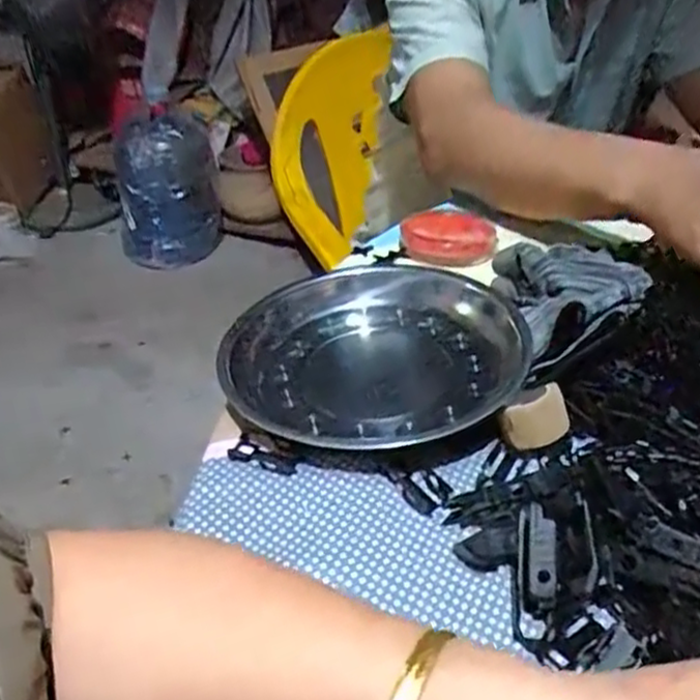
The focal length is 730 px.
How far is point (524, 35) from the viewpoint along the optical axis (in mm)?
882

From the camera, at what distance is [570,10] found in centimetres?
88.0

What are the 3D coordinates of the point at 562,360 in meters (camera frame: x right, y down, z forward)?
(0.120, 0.006, 0.406)

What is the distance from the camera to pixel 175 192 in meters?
2.454

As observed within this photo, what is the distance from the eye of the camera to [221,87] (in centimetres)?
268.4

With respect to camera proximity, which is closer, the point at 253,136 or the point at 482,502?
the point at 482,502

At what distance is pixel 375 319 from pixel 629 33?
2.195 ft

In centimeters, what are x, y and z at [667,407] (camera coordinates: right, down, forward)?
(18.0, 3.3, 40.7)

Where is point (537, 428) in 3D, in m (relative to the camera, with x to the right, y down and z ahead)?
(0.105, 0.044, 0.404)

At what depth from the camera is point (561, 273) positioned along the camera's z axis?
467mm

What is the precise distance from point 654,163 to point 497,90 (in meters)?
0.444

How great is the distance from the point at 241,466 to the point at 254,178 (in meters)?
2.284

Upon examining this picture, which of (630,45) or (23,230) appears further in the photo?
(23,230)

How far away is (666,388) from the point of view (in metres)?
0.411

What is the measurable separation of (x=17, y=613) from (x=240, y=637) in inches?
2.89

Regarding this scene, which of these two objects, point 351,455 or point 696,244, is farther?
point 696,244

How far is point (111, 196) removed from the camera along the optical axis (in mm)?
2644

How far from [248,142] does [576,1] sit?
1.796 metres

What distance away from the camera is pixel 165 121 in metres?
2.216

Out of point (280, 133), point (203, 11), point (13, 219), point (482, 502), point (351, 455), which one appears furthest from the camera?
point (13, 219)

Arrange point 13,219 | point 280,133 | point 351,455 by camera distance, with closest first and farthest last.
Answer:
point 351,455
point 280,133
point 13,219

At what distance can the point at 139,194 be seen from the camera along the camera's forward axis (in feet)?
8.224

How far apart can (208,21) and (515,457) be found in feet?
7.444
